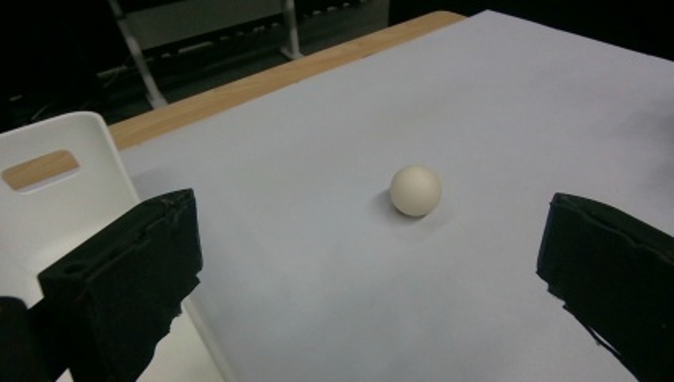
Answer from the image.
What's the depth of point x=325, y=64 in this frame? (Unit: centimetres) 50.3 cm.
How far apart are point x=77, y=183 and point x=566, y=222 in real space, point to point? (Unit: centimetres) They're about 29.7 cm apart.
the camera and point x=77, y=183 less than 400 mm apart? Yes.
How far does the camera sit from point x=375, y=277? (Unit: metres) 0.241 m.
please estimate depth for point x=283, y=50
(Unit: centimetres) The depth is 207.5 cm.
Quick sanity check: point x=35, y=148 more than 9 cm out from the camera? Yes.
